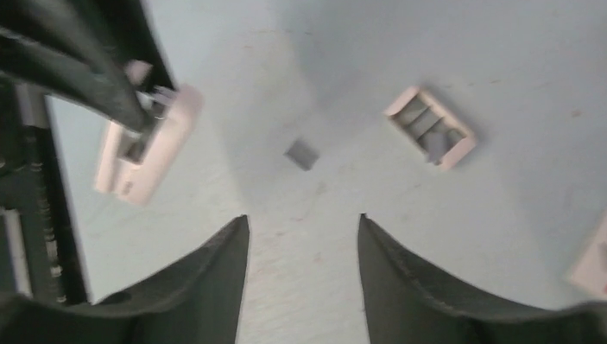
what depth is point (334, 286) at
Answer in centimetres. 29.2 cm
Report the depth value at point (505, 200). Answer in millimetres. 260 mm
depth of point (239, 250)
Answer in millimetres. 126 mm
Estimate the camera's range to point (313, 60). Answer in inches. 12.8 in
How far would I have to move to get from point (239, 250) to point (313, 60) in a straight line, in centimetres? 23.7 cm
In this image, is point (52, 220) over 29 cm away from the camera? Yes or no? yes
